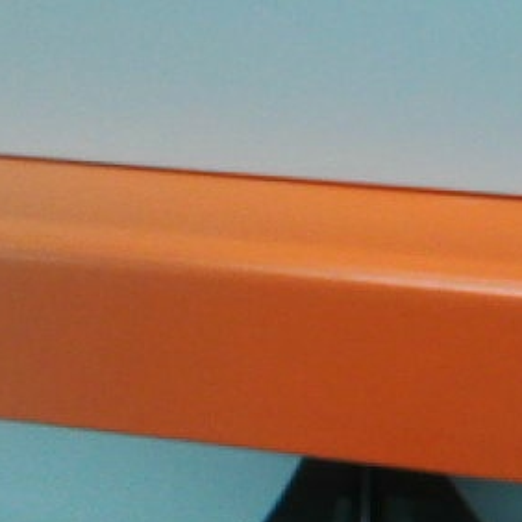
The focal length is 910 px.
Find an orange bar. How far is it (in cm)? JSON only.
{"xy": [367, 334], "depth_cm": 8.6}
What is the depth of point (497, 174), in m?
0.099
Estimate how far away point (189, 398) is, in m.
0.091
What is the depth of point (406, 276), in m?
0.084
